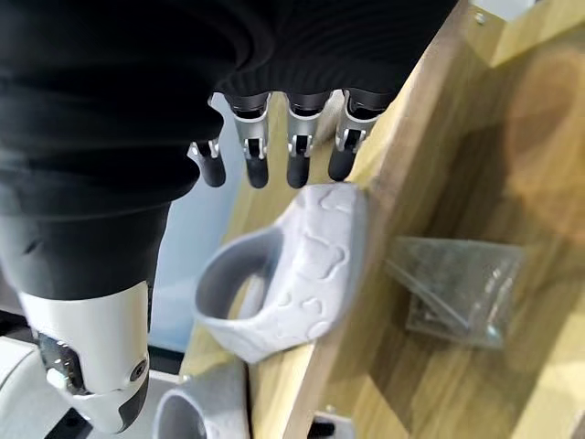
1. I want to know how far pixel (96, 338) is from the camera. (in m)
0.081
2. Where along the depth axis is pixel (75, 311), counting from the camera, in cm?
7.4
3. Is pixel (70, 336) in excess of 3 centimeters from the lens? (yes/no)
yes
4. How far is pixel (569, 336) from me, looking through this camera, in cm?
19.5
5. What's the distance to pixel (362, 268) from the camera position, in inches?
4.9
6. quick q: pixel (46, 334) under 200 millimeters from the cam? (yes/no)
yes
